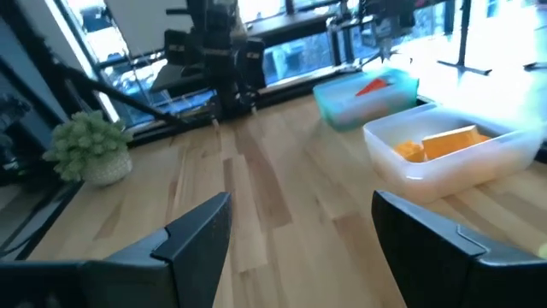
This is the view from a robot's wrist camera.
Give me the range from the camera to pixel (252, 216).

38.9 centimeters

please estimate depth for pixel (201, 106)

85.0 centimeters

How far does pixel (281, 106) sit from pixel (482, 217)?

52.5 centimeters

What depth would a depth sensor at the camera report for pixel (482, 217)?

30.2 centimeters

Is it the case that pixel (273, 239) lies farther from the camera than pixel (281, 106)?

no

